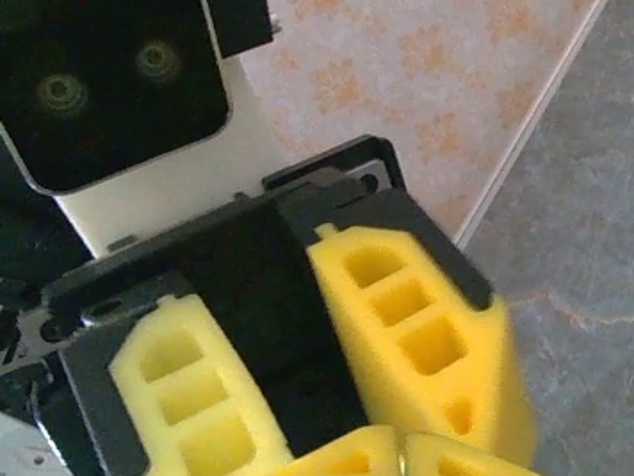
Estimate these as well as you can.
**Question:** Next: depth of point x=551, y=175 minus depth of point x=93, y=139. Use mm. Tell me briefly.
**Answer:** Compared with point x=93, y=139, point x=551, y=175 is farther from the lens by 422 mm.

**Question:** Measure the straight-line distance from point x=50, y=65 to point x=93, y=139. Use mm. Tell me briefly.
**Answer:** In the real scene, point x=50, y=65 and point x=93, y=139 are separated by 18 mm, point to point.

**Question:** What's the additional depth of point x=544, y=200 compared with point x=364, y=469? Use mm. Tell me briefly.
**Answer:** From the camera, point x=544, y=200 is more distant than point x=364, y=469 by 483 mm.

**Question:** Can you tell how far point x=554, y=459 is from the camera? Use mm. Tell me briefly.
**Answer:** Measured from the camera, point x=554, y=459 is 455 mm away.

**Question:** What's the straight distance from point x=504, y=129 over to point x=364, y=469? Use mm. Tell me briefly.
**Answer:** Straight-line distance, point x=504, y=129 to point x=364, y=469: 679 mm.

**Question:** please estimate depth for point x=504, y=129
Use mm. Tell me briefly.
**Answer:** The camera sees point x=504, y=129 at a depth of 717 mm.

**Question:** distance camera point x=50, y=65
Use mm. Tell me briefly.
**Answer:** Point x=50, y=65 is at a depth of 132 mm.

